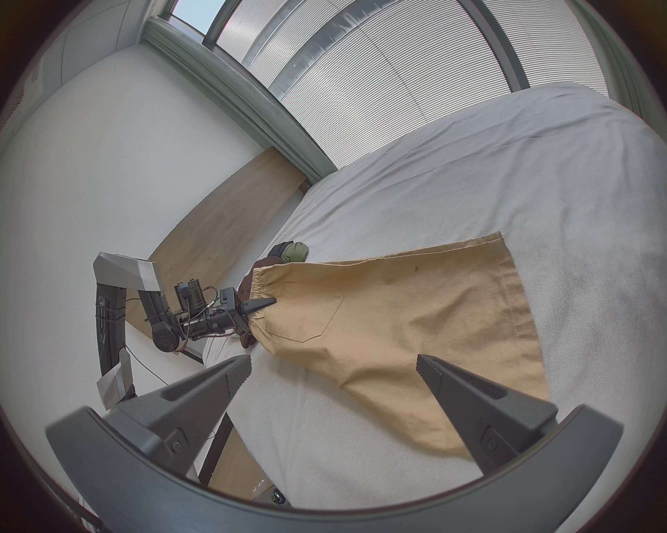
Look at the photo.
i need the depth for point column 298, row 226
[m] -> 0.892 meters
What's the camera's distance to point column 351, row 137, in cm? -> 111.4 centimeters
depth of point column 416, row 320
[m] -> 0.216 meters
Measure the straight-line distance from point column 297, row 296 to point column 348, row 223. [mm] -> 309 millimeters
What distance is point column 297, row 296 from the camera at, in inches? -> 13.3 inches
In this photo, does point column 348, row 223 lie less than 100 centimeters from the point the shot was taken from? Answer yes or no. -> yes
